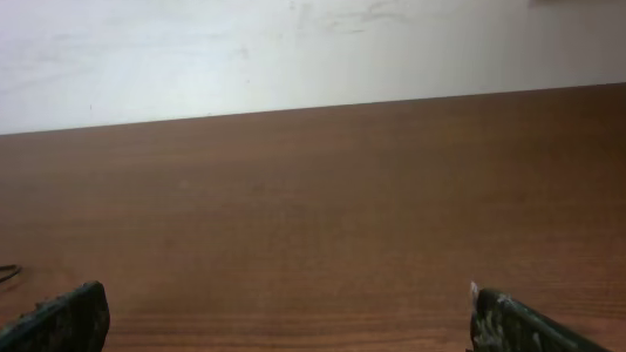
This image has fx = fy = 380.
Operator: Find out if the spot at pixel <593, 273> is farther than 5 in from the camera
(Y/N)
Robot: Y
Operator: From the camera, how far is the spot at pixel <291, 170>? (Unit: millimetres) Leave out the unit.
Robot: 459
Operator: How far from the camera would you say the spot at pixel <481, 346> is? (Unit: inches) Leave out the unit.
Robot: 3.7
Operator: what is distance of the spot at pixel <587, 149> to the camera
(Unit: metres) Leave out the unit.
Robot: 0.454
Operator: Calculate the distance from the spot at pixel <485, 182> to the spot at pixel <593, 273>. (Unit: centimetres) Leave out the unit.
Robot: 13.3
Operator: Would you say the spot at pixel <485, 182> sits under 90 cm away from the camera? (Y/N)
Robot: Y
